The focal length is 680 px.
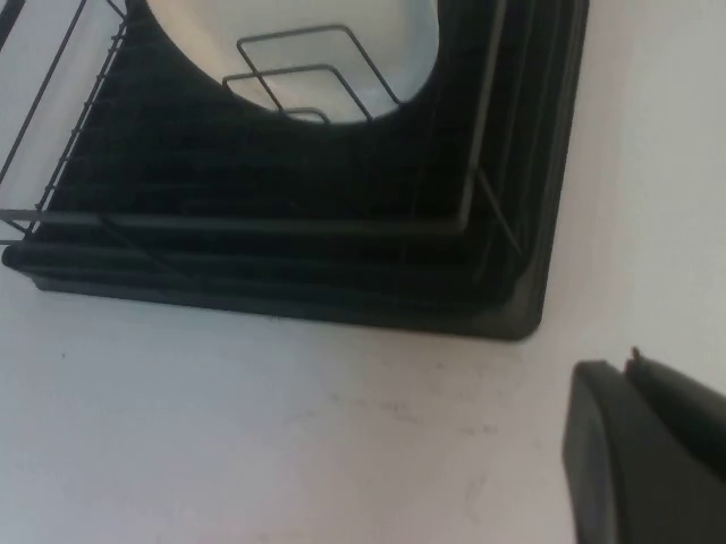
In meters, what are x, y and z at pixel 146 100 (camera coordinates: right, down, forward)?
(-0.171, -0.148, 0.569)

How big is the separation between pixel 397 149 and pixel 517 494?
0.743 ft

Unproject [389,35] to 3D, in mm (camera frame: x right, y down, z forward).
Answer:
(22, -147, 415)

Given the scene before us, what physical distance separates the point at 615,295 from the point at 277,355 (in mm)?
216

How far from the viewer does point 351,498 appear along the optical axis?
397 millimetres

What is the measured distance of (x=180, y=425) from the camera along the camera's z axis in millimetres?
469

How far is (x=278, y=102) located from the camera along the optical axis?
0.48 m

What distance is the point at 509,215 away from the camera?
38.3cm

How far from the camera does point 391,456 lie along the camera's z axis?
0.40 meters

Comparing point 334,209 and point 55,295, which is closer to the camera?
point 334,209

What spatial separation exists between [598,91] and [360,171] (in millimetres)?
162

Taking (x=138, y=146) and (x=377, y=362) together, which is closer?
(x=377, y=362)

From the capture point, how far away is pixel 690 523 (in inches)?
2.60

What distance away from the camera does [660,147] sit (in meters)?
0.41

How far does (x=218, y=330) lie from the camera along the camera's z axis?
1.615ft

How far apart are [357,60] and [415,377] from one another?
20.5cm

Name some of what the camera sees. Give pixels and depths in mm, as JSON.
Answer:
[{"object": "plate", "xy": [296, 34], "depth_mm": 437}, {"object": "rack", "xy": [342, 193], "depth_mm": 459}]
